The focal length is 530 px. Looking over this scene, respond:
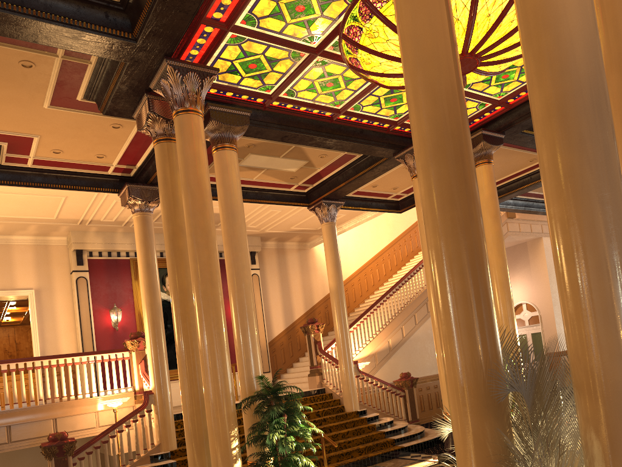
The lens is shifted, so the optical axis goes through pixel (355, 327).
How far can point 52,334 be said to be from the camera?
524 inches

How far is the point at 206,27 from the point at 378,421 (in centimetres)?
858

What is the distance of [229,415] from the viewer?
619 centimetres

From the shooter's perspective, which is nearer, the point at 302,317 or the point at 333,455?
the point at 333,455

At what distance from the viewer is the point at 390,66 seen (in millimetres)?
6763

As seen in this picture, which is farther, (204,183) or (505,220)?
(505,220)

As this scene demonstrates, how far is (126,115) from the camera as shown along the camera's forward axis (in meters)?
7.30

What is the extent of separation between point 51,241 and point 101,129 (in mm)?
6602

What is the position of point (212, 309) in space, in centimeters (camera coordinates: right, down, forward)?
(-166, -22, 623)

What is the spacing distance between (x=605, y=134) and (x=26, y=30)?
5813 mm

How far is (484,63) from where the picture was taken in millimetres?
6727

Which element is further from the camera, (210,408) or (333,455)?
(333,455)

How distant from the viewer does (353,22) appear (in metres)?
6.22

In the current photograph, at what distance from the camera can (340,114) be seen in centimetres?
867

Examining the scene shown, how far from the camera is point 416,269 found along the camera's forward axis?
15.8 metres

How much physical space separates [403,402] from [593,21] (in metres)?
11.3

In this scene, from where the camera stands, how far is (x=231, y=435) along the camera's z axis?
617 centimetres

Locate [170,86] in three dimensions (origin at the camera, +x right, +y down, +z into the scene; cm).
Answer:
(-222, -289, 633)

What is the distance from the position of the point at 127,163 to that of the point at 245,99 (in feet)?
9.93

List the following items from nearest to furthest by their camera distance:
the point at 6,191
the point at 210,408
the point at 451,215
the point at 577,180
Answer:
1. the point at 577,180
2. the point at 451,215
3. the point at 210,408
4. the point at 6,191

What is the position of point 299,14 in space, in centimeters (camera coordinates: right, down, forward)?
(-67, -365, 615)

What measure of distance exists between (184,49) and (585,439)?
6.40m

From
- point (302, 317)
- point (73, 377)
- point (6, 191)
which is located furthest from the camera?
point (302, 317)
